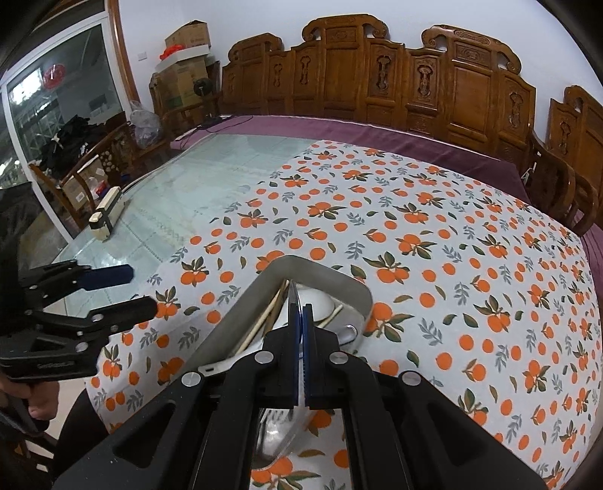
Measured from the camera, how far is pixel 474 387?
171 millimetres

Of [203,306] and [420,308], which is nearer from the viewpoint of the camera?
[420,308]

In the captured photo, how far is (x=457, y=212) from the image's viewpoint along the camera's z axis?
1.184 ft

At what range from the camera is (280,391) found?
0.07 metres

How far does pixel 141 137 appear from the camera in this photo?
1302 millimetres

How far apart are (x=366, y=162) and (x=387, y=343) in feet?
1.40

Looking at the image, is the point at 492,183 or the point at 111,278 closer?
the point at 111,278

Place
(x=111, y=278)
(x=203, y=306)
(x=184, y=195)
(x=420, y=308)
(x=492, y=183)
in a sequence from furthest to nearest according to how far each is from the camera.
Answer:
(x=492, y=183) > (x=184, y=195) > (x=203, y=306) > (x=420, y=308) > (x=111, y=278)

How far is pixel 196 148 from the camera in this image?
773 millimetres

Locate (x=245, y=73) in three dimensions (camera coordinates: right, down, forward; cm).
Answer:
(-40.1, -133.5, 129.3)

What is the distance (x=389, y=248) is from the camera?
0.32 metres

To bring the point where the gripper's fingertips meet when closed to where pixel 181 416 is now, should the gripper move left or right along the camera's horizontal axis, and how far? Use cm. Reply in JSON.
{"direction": "left", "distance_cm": 3.4}

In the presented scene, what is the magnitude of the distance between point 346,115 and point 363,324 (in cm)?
122.4

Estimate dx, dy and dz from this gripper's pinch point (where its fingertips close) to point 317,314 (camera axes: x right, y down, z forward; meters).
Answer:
(0.017, 0.029, 0.116)

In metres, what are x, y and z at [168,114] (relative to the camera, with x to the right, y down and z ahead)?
(-0.975, -1.040, 1.283)

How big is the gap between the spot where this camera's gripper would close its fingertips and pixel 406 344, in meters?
0.17

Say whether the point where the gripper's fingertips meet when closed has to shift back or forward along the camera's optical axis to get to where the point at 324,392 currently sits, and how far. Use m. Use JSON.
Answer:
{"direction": "back", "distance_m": 0.063}

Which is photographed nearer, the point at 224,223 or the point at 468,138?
the point at 224,223

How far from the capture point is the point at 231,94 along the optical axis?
4.789ft

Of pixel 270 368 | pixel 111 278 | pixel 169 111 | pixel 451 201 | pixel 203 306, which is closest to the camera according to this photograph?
pixel 270 368

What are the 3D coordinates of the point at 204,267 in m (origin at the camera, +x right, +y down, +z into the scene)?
(-0.149, 0.020, 0.341)

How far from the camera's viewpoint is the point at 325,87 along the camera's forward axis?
1082mm

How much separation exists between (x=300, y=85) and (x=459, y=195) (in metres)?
1.23

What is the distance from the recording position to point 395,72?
0.83 meters

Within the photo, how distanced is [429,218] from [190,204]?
50.0 centimetres

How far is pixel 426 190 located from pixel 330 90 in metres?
1.05

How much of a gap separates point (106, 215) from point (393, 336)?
67.7 cm
